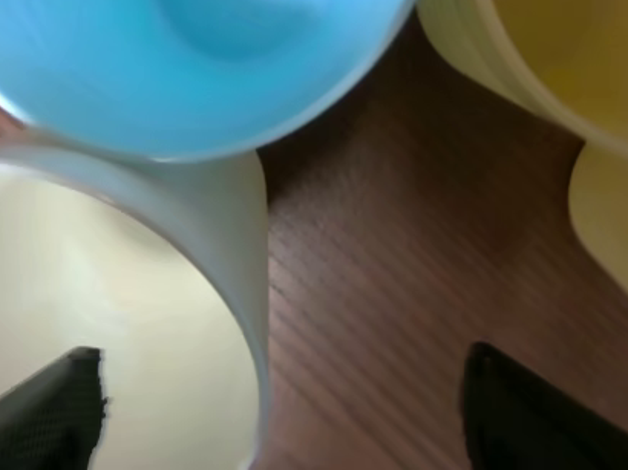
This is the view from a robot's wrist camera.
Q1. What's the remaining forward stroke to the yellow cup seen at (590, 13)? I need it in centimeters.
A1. Approximately 7.9 cm.

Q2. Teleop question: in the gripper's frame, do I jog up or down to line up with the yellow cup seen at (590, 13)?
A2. Shift up.

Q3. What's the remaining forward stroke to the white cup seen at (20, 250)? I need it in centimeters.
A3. Approximately 4.1 cm.

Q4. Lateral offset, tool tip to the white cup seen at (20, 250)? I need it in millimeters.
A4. About 66 mm left, I think.

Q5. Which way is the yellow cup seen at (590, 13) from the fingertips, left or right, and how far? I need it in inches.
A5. About 3.6 in right, I think.

